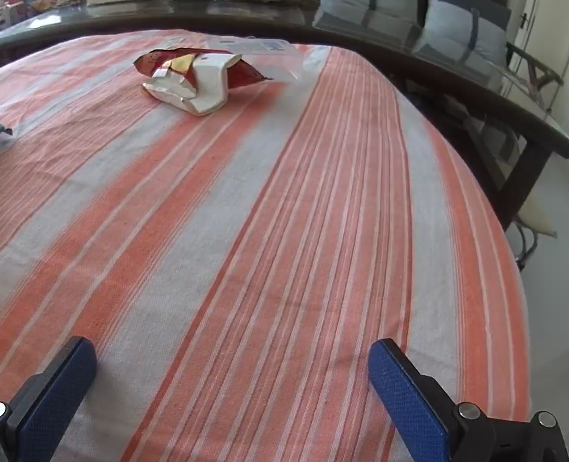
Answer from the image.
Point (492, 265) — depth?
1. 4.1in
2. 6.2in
2. 6.2in
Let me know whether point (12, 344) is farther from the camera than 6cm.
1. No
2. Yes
2. Yes
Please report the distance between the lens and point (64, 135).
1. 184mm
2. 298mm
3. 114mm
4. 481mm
1. 184mm
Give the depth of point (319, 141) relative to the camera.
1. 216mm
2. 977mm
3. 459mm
1. 216mm
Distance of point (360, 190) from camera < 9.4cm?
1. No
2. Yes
1. No
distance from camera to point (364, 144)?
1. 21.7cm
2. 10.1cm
1. 21.7cm
